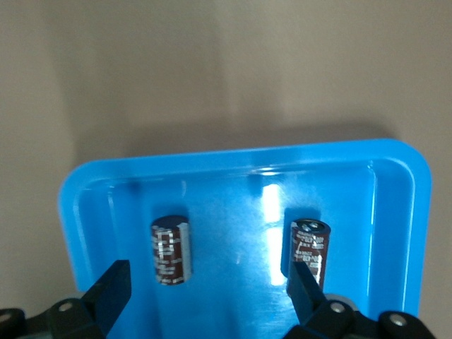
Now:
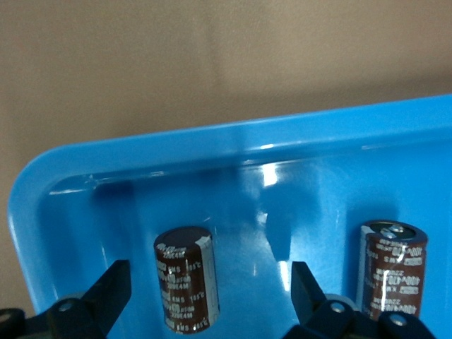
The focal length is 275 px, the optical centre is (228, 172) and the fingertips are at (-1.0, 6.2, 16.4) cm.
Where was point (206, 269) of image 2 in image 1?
[183, 243]
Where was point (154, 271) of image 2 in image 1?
[149, 242]
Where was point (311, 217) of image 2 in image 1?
[260, 215]
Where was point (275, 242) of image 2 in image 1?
[233, 229]
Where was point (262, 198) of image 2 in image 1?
[227, 199]
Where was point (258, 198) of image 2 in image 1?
[224, 199]
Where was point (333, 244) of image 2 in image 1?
[274, 233]
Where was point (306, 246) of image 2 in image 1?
[255, 234]
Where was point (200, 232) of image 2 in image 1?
[181, 219]
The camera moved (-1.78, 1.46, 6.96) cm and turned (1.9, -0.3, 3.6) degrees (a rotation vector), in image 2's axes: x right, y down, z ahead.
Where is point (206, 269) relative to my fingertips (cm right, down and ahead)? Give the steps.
In image 1: (183, 243)
Lens distortion: small
With the camera's turn undone = (183, 243) rotated by (-1.9, 0.3, -3.6) degrees = (189, 255)
Shift in x = 189 - 206 = -17 px
Pixels from centre = 189 - 228 = -39 px
Depth = (focal length · move right - pixels from centre · move ahead) / shift = (275 · (-1.78) - (-39) · 6.96) / (-17) = (-489.5 - (-271.44)) / (-17) = -218.06 / (-17) = 12.8 cm
Right of the camera = (x - centre x) · depth / focal length = (206 - 228) · 12.8 / 275 = -1.0 cm
Down from the camera = (y - centre y) · depth / focal length = (269 - 172) · 12.8 / 275 = 4.5 cm
Offset = (right, down, depth) - fingertips = (-1.0, 4.5, 12.8) - (-1.0, 6.2, 16.4) = (0.0, -1.7, -3.6) cm
Would closing now pinch that exact spot? no
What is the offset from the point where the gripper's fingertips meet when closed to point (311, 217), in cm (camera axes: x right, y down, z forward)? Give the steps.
In image 1: (260, 215)
Lens distortion: small
With the camera's turn undone = (260, 215) rotated by (-1.9, 0.3, -3.6) degrees = (265, 222)
Shift in x = 265 - 311 = -46 px
Pixels from centre = 265 - 228 = 37 px
Depth = (focal length · move right - pixels from centre · move ahead) / shift = (275 · (-1.78) - 37 · 6.96) / (-46) = (-489.5 - 257.52) / (-46) = -747.02 / (-46) = 16.2 cm
Right of the camera = (x - centre x) · depth / focal length = (311 - 228) · 16.2 / 275 = 4.9 cm
Down from the camera = (y - centre y) · depth / focal length = (217 - 172) · 16.2 / 275 = 2.7 cm
Offset = (right, down, depth) - fingertips = (4.9, 2.7, 16.2) - (-1.0, 6.2, 16.4) = (5.9, -3.5, -0.2) cm
Would closing now pinch that exact spot? no
